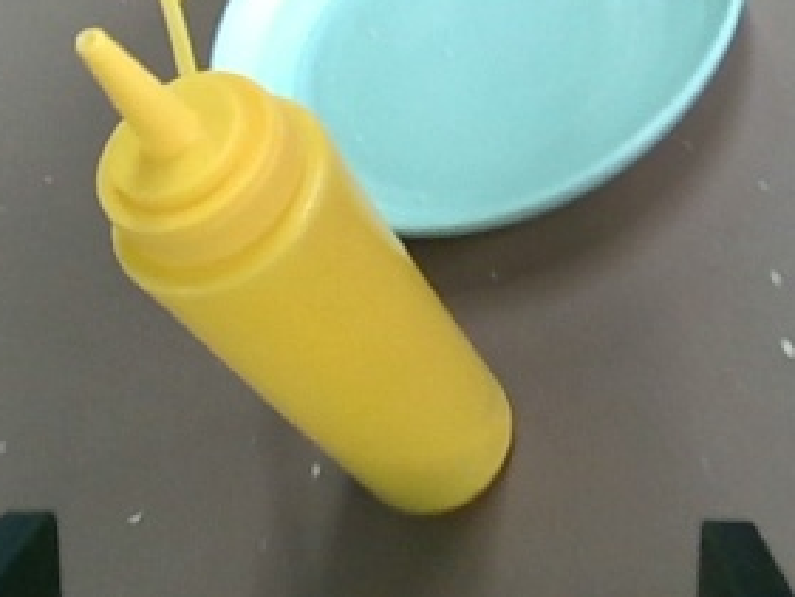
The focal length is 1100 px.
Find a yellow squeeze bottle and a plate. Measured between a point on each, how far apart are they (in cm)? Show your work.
Yellow squeeze bottle: at (250, 233), depth: about 20.0 cm
Plate: at (502, 1), depth: about 41.3 cm
Gap in the image plane: about 8.8 cm
Depth gap = 41.3 - 20.0 = 21.3 cm
Distance = sqrt(gap in the image plane^2 + depth gap^2) = sqrt(8.8^2 + 21.3^2) = 23.0 cm
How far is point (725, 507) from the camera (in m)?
0.282
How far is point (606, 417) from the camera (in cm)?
30.7
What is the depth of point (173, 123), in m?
0.200
